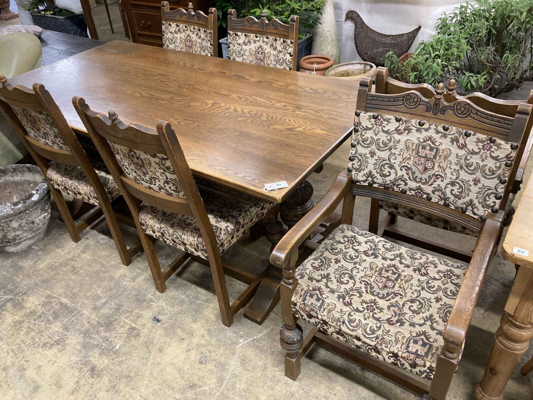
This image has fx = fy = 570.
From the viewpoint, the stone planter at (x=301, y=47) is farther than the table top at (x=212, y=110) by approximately 1.47m.
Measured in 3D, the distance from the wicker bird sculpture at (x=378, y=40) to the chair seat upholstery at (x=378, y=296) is 2.33m.
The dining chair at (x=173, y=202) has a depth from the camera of 2.15m.
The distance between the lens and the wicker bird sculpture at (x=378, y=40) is 3.83m.
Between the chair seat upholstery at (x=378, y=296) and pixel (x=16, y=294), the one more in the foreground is the chair seat upholstery at (x=378, y=296).
